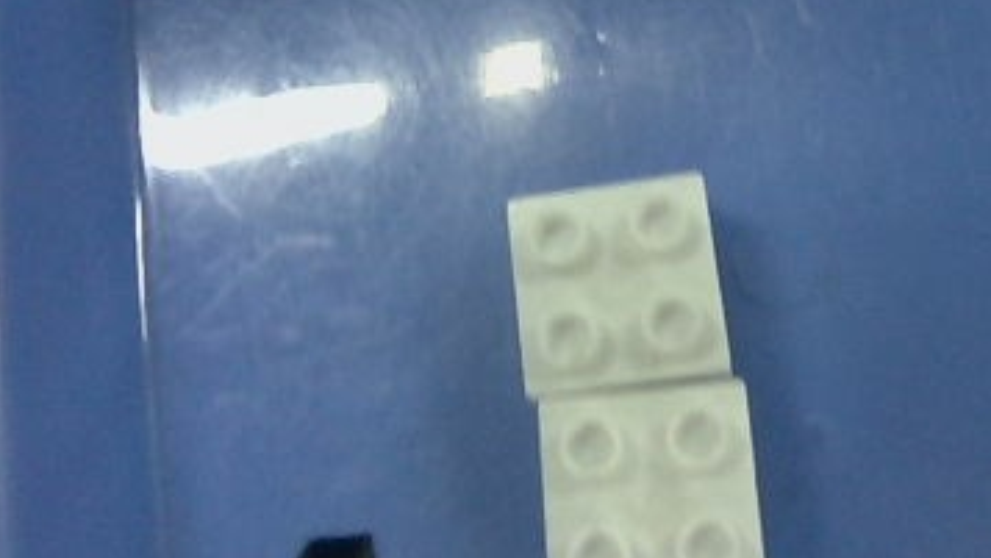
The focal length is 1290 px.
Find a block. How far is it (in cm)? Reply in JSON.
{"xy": [648, 470], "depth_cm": 19.4}
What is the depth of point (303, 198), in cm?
23.0
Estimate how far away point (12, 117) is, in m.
0.217
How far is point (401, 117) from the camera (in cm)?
23.4
